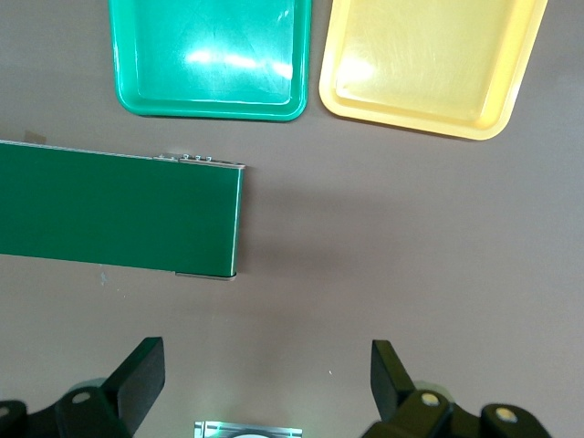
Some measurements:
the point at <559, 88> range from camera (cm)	49
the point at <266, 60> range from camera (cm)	48
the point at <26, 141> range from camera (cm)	50
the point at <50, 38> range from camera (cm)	47
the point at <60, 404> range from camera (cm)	10
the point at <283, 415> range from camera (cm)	64
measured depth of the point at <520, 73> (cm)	47
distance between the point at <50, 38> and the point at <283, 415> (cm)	69
